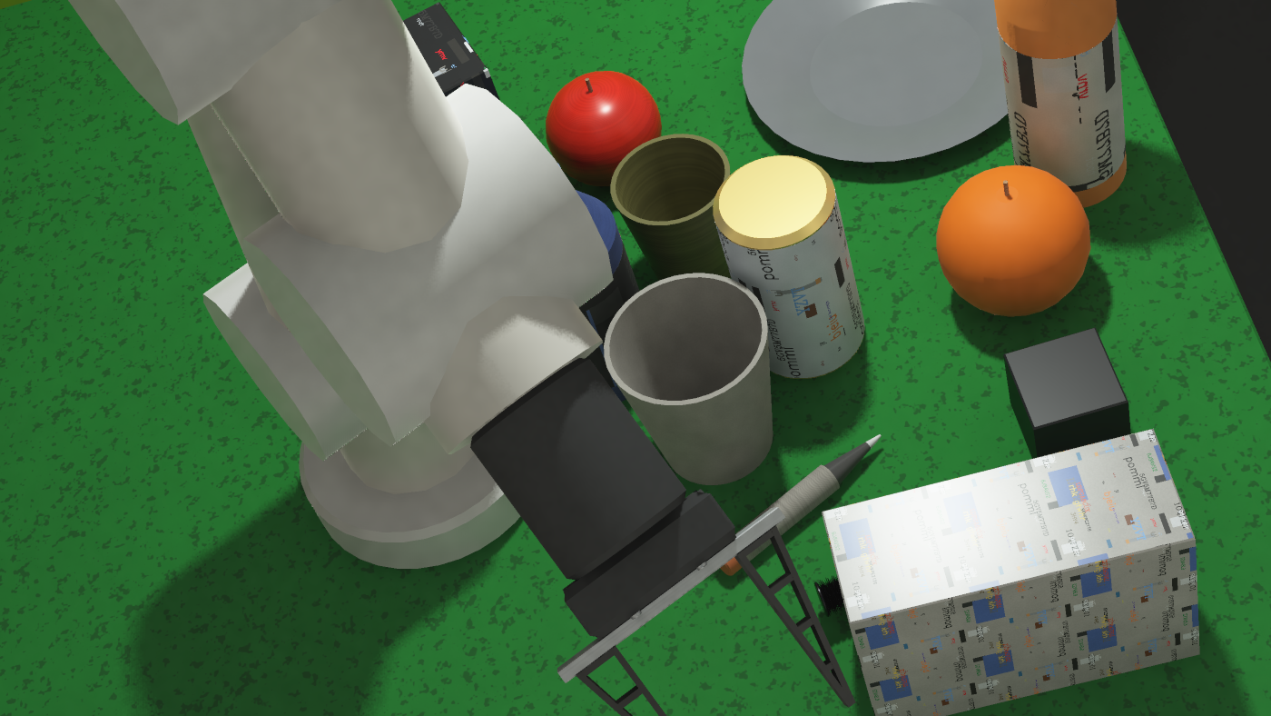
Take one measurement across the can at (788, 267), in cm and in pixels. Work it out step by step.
Real size ≈ 6.1 cm
Endpoints: (738, 282), (847, 251)
Size in pixels = √((847 - 738)² + (282 - 251)²) = 113 px
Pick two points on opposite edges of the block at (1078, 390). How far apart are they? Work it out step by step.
Real size ≈ 5.7 cm
Endpoints: (1013, 409), (1118, 379)
Size in pixels = √((1118 - 1013)² + (409 - 379)²) = 109 px
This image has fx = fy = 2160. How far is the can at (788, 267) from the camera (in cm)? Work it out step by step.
Distance = focal length · real size / size in pixels = 2160 · 6.1 / 113 = 116.6 cm
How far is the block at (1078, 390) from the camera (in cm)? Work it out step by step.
Distance = focal length · real size / size in pixels = 2160 · 5.7 / 109 = 113.0 cm
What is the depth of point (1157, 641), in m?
1.046
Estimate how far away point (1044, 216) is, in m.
1.159
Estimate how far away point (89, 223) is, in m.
1.430
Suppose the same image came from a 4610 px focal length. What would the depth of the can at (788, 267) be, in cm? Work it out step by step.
Distance = focal length · real size / size in pixels = 4610 · 6.1 / 113 = 248.9 cm
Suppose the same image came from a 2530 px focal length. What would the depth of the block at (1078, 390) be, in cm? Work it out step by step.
Distance = focal length · real size / size in pixels = 2530 · 5.7 / 109 = 132.3 cm
